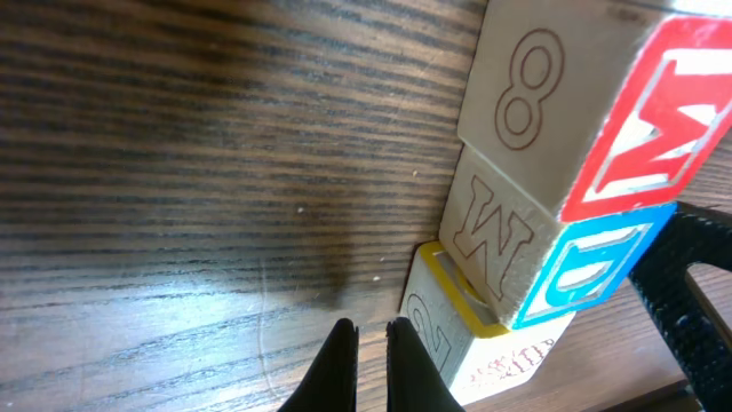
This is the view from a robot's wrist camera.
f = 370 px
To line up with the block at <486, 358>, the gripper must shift right.
